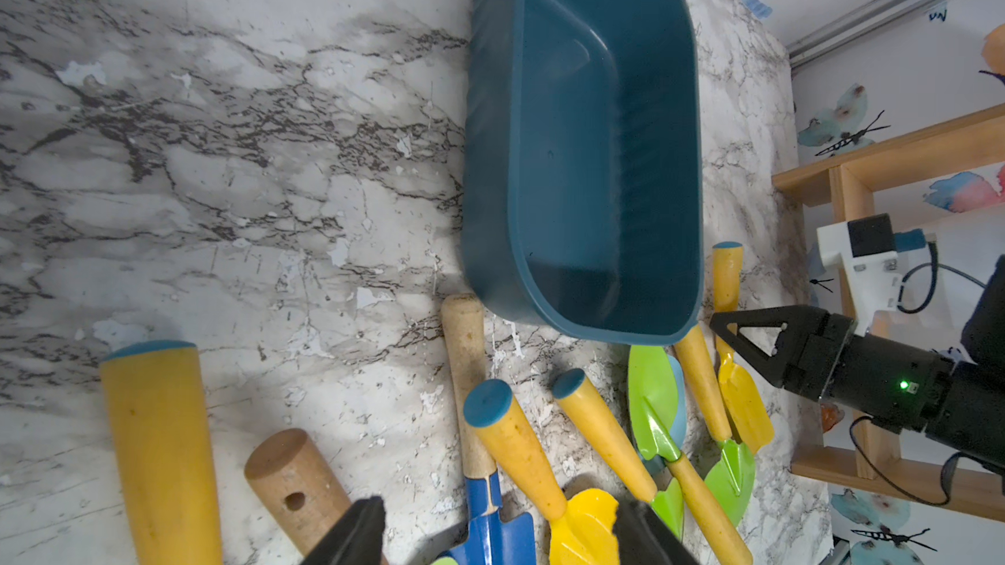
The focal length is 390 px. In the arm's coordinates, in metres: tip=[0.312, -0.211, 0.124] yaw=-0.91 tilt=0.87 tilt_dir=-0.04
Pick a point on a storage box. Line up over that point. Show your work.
Storage box: pixel (586, 144)
Going straight down, the gripper lands at: (353, 445)
Offset right in the image: about 0.154 m
Offset up in the image: about 0.188 m
Image right, in the arm's axes = (cos(yaw), sin(yaw)) = (cos(-0.91), sin(-0.91)) = (0.614, -0.790)
Image up, in the arm's axes = (-sin(yaw), cos(yaw)) = (0.790, 0.614)
Move = offset right * image right + offset up * image up = 0.154 * (0.614, -0.790) + 0.188 * (0.790, 0.614) = (0.243, -0.006) m
Goal = tip + move = (0.312, -0.211) + (0.243, -0.006) = (0.555, -0.217) m
Distance to move = sqrt(0.243^2 + (-0.006)^2) = 0.243 m
Lined up before the move (within 0.02 m)? 0.243 >= 0.02, so no
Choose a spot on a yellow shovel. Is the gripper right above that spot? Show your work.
Yellow shovel: pixel (742, 401)
Going straight down, the gripper lands at: (353, 445)
Offset right in the image: about 0.369 m
Offset up in the image: about 0.002 m
Image right, in the arm's axes = (cos(yaw), sin(yaw)) = (cos(-0.91), sin(-0.91)) = (0.614, -0.790)
Image up, in the arm's axes = (-sin(yaw), cos(yaw)) = (0.790, 0.614)
Move = offset right * image right + offset up * image up = 0.369 * (0.614, -0.790) + 0.002 * (0.790, 0.614) = (0.228, -0.290) m
Goal = tip + move = (0.312, -0.211) + (0.228, -0.290) = (0.540, -0.501) m
Distance to move = sqrt(0.228^2 + (-0.290)^2) = 0.369 m
Lined up (within 0.02 m)? 0.369 >= 0.02, so no
